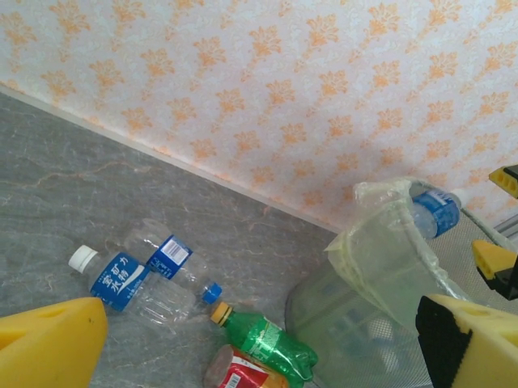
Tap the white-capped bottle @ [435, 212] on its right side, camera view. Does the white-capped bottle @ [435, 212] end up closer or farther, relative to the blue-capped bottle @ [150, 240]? closer
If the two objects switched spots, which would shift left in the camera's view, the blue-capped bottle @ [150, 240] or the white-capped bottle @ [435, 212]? the white-capped bottle
